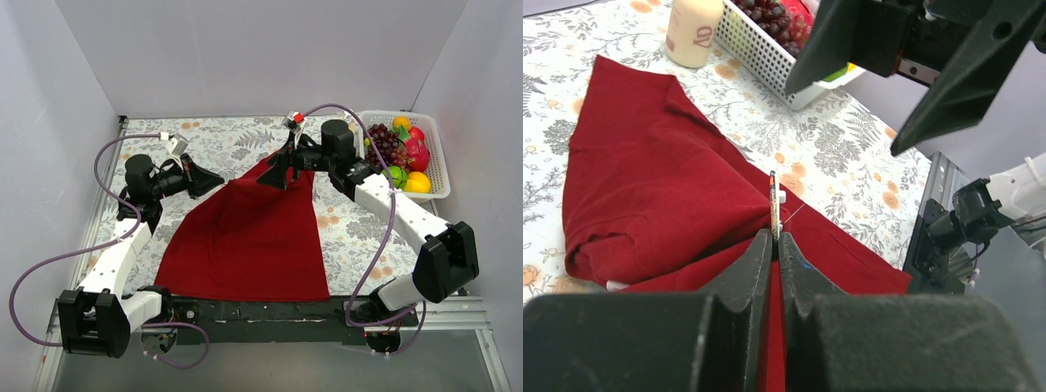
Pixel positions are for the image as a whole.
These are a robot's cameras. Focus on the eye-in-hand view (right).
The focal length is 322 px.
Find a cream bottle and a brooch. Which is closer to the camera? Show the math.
Cream bottle: pixel (693, 31), depth ≈ 51.0 cm
Brooch: pixel (774, 203), depth ≈ 13.9 cm
Compare the depths: 13.9 < 51.0
Answer: brooch
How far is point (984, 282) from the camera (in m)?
0.621
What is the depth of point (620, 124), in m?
0.440
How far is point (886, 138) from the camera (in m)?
0.744
